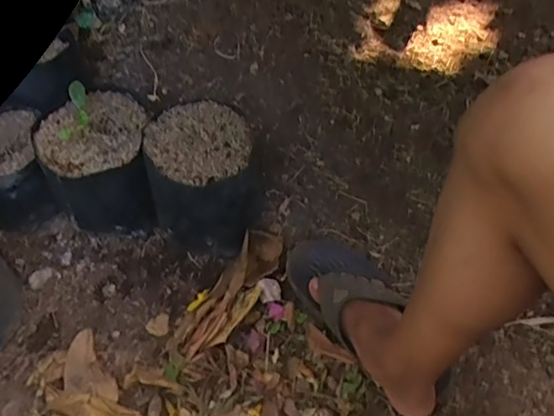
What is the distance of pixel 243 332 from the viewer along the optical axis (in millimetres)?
693

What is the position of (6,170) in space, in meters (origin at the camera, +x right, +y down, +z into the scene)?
(-0.369, -0.051, 0.722)

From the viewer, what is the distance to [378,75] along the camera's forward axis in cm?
95.9

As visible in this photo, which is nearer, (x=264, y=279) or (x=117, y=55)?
(x=264, y=279)

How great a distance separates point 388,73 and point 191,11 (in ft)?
1.359

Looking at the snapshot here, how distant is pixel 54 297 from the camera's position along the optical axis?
735mm

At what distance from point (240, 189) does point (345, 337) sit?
22.5 cm

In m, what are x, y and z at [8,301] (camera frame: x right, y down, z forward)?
(-0.353, 0.123, 0.697)

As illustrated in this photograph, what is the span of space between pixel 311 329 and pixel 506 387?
0.805ft

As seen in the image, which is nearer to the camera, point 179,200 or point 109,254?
point 179,200

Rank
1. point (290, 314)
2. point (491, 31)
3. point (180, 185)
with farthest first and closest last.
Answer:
point (491, 31), point (290, 314), point (180, 185)

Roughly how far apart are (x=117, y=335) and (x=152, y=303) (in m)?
0.061

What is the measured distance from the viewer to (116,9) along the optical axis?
1070 mm

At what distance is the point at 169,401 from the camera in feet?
2.161

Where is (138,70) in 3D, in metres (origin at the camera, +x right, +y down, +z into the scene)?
(-0.259, -0.258, 0.989)

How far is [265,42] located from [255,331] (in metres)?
0.576

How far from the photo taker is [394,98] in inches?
36.68

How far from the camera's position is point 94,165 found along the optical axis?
669mm

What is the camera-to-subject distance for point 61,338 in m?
0.708

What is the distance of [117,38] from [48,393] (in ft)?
2.247

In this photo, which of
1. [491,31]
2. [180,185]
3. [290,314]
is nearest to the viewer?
[180,185]

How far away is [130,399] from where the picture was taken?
2.176 ft

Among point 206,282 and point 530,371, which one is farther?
point 206,282
